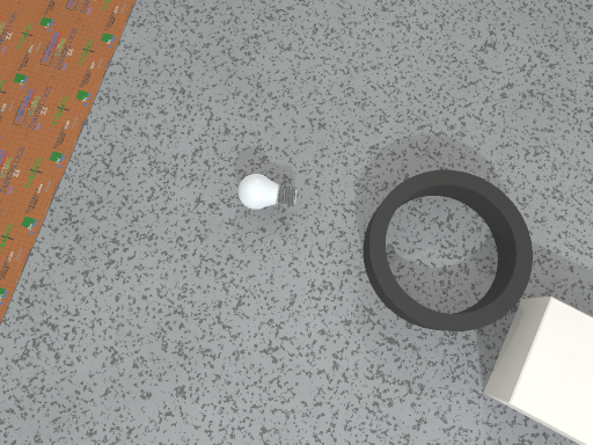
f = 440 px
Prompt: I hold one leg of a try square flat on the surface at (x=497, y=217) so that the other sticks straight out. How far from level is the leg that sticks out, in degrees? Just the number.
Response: 1

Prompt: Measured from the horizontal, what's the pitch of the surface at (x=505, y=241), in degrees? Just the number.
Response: 90

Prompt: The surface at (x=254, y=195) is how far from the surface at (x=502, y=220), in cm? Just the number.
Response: 15.0

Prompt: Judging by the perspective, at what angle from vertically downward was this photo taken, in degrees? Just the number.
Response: 12

